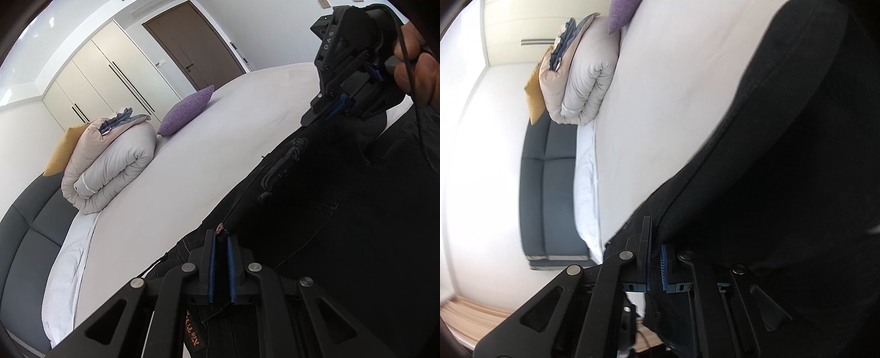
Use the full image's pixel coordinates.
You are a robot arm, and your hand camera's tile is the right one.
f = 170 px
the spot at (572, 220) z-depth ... 1.4 metres
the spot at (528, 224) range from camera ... 1.2 metres
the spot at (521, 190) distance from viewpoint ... 1.3 metres
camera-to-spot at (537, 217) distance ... 1.3 metres
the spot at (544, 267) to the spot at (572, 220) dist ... 0.6 metres
